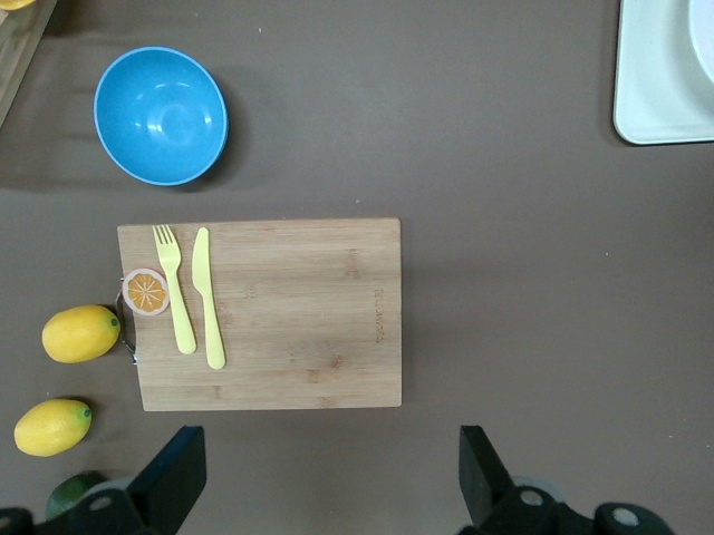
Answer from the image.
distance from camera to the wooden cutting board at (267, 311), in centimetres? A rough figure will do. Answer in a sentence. The camera is separated from the wooden cutting board at (267, 311) by 52 centimetres.
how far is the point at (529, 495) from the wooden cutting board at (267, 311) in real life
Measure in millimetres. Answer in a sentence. The vector from the wooden cutting board at (267, 311) to the point at (529, 495) has a length of 442 millimetres.
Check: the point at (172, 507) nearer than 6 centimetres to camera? No
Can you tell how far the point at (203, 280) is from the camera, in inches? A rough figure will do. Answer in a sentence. The z-distance from the camera to the point at (203, 280) is 20 inches.
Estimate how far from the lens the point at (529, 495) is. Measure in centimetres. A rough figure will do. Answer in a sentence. The z-distance from the camera to the point at (529, 495) is 10 centimetres.
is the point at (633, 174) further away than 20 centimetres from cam Yes
